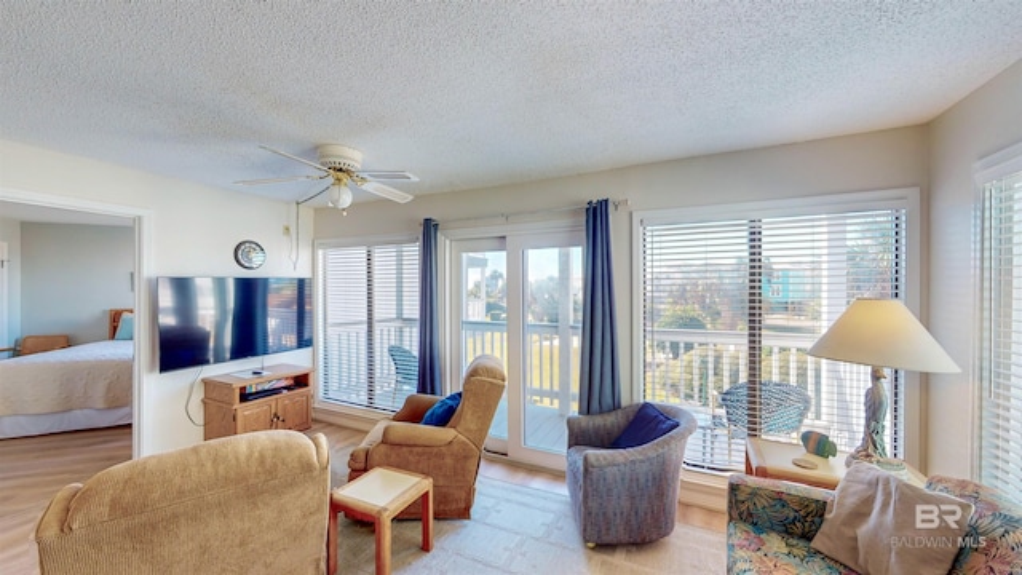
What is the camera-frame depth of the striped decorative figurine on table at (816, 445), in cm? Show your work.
Edges: (800, 440), (837, 450)
True size across the line of sight ≈ 20.1 cm
Size in the image = sqrt((837 - 800)^2 + (450 - 440)^2) = 38 px
Focal length ≈ 390 px
Depth = focal length * true size / size in the image = 390 * 20.1 / 38 = 206.3 cm
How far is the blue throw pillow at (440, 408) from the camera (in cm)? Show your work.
Edges: (420, 423), (461, 391)
True size across the line of sight ≈ 35.8 cm
Size in the image = sqrt((461 - 420)^2 + (423 - 391)^2) = 52 px
Depth = focal length * true size / size in the image = 390 * 35.8 / 52 = 268.5 cm
